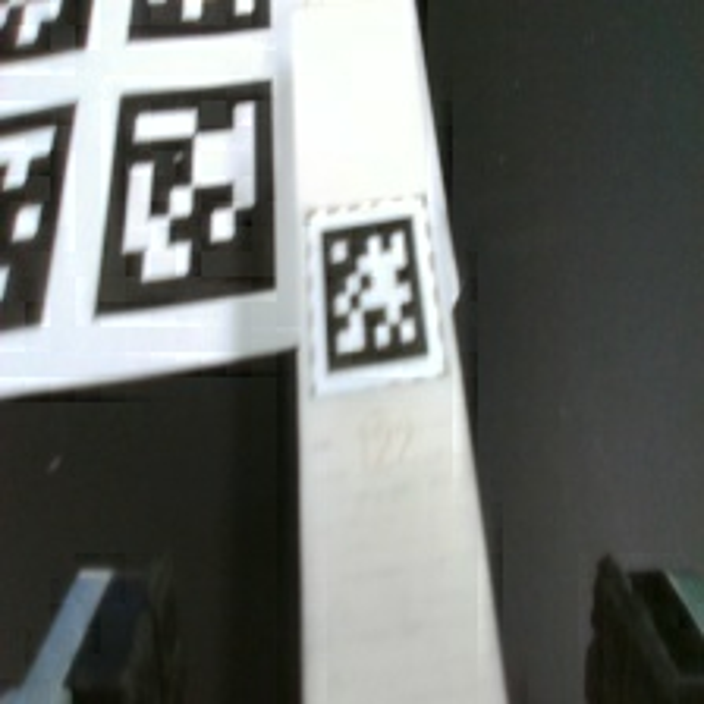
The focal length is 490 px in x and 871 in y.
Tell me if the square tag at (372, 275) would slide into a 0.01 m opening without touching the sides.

No

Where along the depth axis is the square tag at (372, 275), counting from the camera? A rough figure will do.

0.10 m

